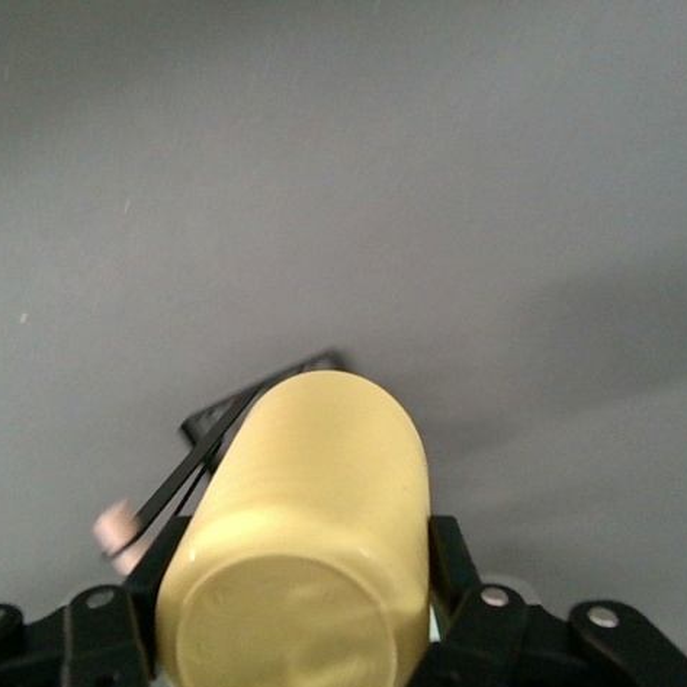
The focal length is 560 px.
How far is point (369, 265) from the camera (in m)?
0.358
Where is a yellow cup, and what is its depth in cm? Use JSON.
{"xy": [305, 536], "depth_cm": 11.0}
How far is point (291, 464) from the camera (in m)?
0.135
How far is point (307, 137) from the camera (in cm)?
34.0
